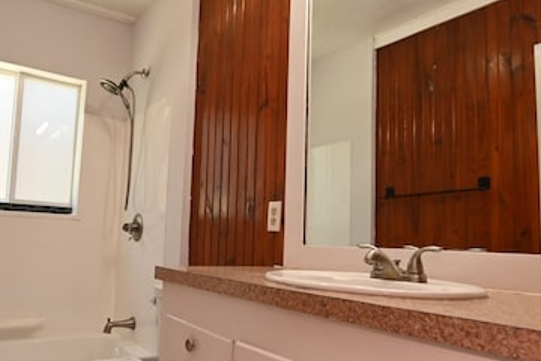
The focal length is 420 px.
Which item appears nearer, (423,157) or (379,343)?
(379,343)

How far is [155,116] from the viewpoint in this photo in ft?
8.32

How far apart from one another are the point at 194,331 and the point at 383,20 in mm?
1176

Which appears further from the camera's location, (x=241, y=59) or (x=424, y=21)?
(x=241, y=59)

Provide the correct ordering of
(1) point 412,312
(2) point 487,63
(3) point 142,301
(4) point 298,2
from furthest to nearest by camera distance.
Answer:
(3) point 142,301
(4) point 298,2
(2) point 487,63
(1) point 412,312

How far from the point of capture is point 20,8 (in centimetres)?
255

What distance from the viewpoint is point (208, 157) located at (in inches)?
82.1

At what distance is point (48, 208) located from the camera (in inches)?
102

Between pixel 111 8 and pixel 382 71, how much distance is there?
7.01 feet

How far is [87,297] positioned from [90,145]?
3.34ft

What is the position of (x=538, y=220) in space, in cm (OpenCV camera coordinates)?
(60, 10, 108)

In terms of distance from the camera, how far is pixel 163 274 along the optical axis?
4.06ft

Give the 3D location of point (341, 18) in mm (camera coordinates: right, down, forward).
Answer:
(241, -578, 1638)

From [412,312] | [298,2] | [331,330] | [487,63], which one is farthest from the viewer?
[298,2]

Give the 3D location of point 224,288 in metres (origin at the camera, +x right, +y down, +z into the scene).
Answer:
(-0.11, 0.25, 0.97)

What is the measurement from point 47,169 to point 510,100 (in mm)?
2543

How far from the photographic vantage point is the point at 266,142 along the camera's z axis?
177cm

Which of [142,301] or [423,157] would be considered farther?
[142,301]

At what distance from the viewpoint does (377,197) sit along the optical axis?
4.69 feet

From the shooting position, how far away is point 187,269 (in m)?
1.18

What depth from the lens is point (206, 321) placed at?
3.40ft

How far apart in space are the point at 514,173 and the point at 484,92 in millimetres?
239

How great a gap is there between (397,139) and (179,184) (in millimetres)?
1184
